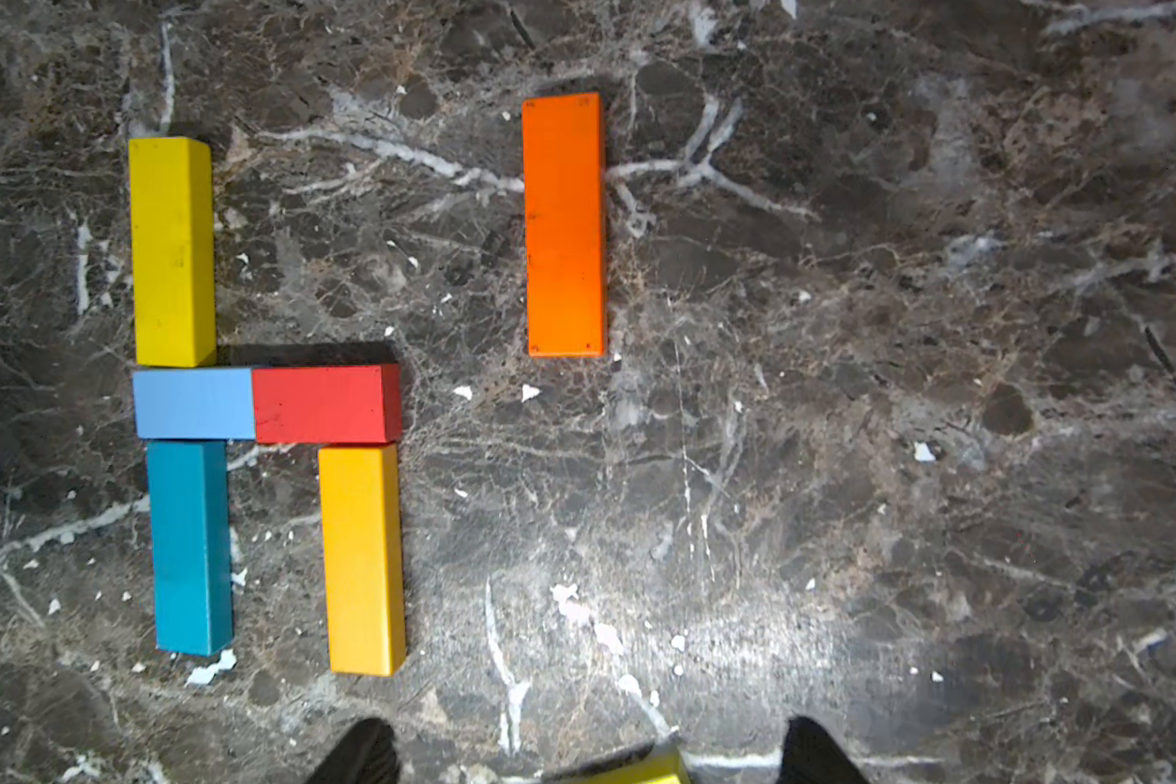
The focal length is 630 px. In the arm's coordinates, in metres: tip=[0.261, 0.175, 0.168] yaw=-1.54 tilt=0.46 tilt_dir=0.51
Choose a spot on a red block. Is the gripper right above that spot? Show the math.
Red block: at (328, 402)
Spot straight below the gripper: (672, 492)
Gap right in the image ≈ -0.139 m
Gap up in the image ≈ 0.030 m
Image right, in the arm's axes = (cos(yaw), sin(yaw)) = (cos(-1.54), sin(-1.54)) = (0.031, -1.000)
Image up, in the arm's axes = (-sin(yaw), cos(yaw)) = (1.000, 0.031)
Move = gap right · image right + gap up · image up = -0.139 · (0.031, -1.000) + 0.030 · (1.000, 0.031) = (0.026, 0.140) m
New position = tip + move = (0.261, 0.175) + (0.026, 0.140) = (0.287, 0.315) m
Length of the move = √(0.026² + 0.140²) = 0.142 m
Lined up (within 0.02 m)? 0.142 ≥ 0.02, so no
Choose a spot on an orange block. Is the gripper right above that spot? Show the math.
Orange block: at (563, 224)
Spot straight below the gripper: (672, 492)
Gap right in the image ≈ -0.040 m
Gap up in the image ≈ 0.095 m
Image right, in the arm's axes = (cos(yaw), sin(yaw)) = (cos(-1.54), sin(-1.54)) = (0.031, -1.000)
Image up, in the arm's axes = (-sin(yaw), cos(yaw)) = (1.000, 0.031)
Move = gap right · image right + gap up · image up = -0.040 · (0.031, -1.000) + 0.095 · (1.000, 0.031) = (0.094, 0.043) m
New position = tip + move = (0.261, 0.175) + (0.094, 0.043) = (0.355, 0.218) m
Length of the move = √(0.094² + 0.043²) = 0.103 m
Lined up (within 0.02 m)? 0.103 ≥ 0.02, so no
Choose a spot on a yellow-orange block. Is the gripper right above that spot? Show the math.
Yellow-orange block: at (361, 562)
Spot straight below the gripper: (672, 492)
Gap right in the image ≈ -0.126 m
Gap up in the image ≈ -0.031 m
Image right, in the arm's axes = (cos(yaw), sin(yaw)) = (cos(-1.54), sin(-1.54)) = (0.031, -1.000)
Image up, in the arm's axes = (-sin(yaw), cos(yaw)) = (1.000, 0.031)
Move = gap right · image right + gap up · image up = -0.126 · (0.031, -1.000) + (-0.031) · (1.000, 0.031) = (-0.035, 0.125) m
New position = tip + move = (0.261, 0.175) + (-0.035, 0.125) = (0.226, 0.300) m
Length of the move = √((-0.035)² + 0.125²) = 0.130 m
Lined up (within 0.02 m)? 0.130 ≥ 0.02, so no
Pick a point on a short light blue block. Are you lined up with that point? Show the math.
Short light blue block: at (192, 402)
Spot straight below the gripper: (672, 492)
Gap right in the image ≈ -0.204 m
Gap up in the image ≈ 0.028 m
Image right, in the arm's axes = (cos(yaw), sin(yaw)) = (cos(-1.54), sin(-1.54)) = (0.031, -1.000)
Image up, in the arm's axes = (-sin(yaw), cos(yaw)) = (1.000, 0.031)
Move = gap right · image right + gap up · image up = -0.204 · (0.031, -1.000) + 0.028 · (1.000, 0.031) = (0.022, 0.205) m
New position = tip + move = (0.261, 0.175) + (0.022, 0.205) = (0.283, 0.380) m
Length of the move = √(0.022² + 0.205²) = 0.206 m
Lined up (within 0.02 m)? 0.206 ≥ 0.02, so no
